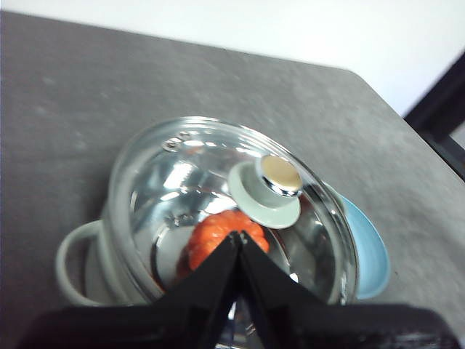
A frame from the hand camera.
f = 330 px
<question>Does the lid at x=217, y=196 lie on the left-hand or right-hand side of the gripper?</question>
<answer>left</answer>
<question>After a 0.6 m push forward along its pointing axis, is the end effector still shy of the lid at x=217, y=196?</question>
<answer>no</answer>
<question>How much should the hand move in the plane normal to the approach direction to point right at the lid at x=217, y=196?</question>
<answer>0.024 m left, 0.087 m down</answer>
